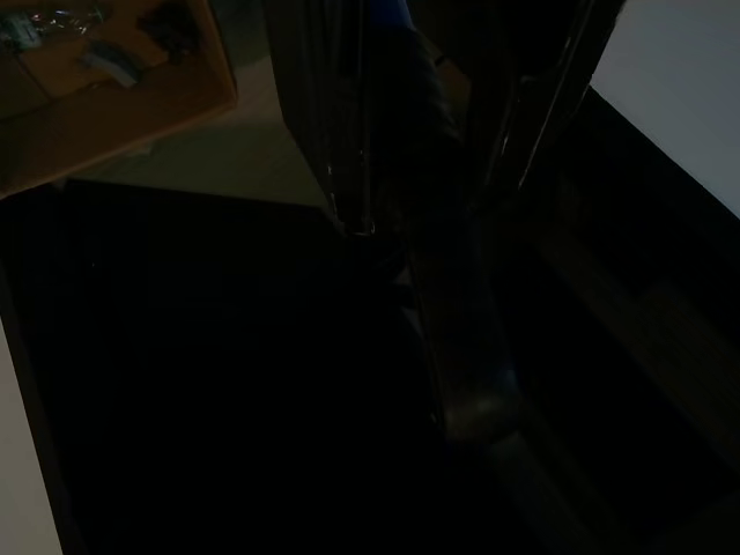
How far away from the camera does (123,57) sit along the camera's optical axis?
74.4 cm

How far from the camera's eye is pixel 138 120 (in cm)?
77.0

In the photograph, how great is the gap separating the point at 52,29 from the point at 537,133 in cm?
84.8

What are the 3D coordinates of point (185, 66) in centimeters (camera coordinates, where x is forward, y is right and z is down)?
(79.3, -32.2, -38.0)

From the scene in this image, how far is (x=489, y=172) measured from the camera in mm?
78

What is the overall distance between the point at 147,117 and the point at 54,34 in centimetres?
15.9

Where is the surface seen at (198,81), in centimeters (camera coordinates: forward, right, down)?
(79.1, -29.8, -35.2)

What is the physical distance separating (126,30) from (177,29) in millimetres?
78

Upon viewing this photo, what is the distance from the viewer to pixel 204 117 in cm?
77.2

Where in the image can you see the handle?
(399, 45)

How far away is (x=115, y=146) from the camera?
0.750 metres

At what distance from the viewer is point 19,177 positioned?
2.344 ft

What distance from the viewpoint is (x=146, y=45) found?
749 mm

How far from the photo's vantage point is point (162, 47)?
29.61 inches

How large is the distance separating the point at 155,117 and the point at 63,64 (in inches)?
5.92
